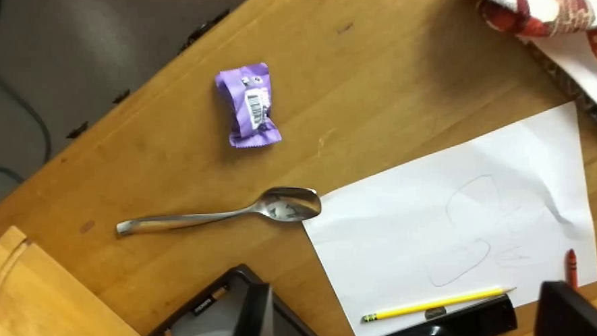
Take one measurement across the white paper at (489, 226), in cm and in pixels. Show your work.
Real span ~ 28.1 cm
Edges: (331, 285), (586, 190)
Apparent span = sqrt((586 - 331)**2 + (285 - 190)**2) = 272 px
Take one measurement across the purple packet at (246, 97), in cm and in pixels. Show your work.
Real span ~ 6.9 cm
Edges: (240, 67), (257, 147)
Apparent span = sqrt((257 - 240)**2 + (147 - 67)**2) = 82 px
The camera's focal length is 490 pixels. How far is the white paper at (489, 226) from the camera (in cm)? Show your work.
Distance from the camera = focal length * real span / apparent span = 490 * 28.1 / 272 = 50.6 cm
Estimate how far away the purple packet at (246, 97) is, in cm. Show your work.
Distance from the camera = focal length * real span / apparent span = 490 * 6.9 / 82 = 41.2 cm
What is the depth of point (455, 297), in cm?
56.7
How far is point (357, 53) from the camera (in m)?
0.429
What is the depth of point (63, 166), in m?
0.475
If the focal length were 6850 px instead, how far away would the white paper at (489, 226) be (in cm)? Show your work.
Distance from the camera = focal length * real span / apparent span = 6850 * 28.1 / 272 = 707.7 cm
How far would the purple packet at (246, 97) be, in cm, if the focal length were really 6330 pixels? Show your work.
Distance from the camera = focal length * real span / apparent span = 6330 * 6.9 / 82 = 532.6 cm
